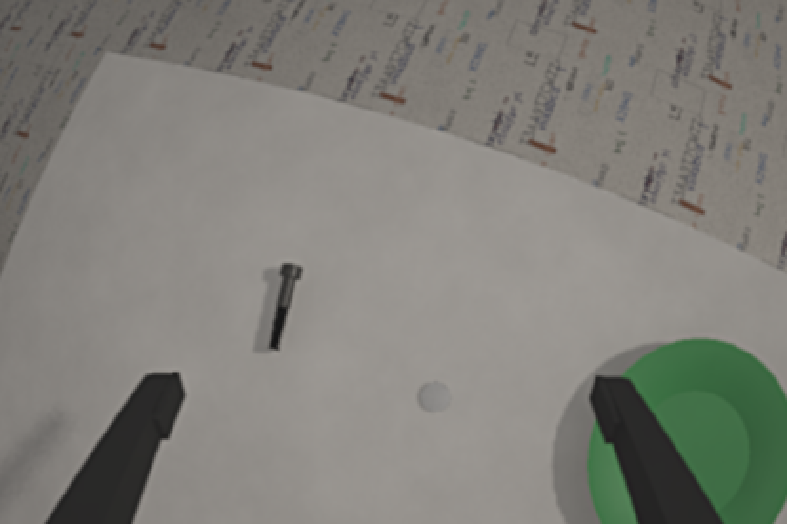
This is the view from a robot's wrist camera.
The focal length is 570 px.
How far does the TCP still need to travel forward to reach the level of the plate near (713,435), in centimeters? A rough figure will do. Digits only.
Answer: 14
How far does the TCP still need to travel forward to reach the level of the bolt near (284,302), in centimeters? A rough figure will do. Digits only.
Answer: 22
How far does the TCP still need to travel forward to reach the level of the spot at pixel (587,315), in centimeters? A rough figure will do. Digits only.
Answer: 20
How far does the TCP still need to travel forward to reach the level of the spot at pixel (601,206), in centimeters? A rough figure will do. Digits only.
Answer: 25
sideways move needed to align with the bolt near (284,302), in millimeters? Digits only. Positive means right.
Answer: -71
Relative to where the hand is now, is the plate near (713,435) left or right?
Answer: right
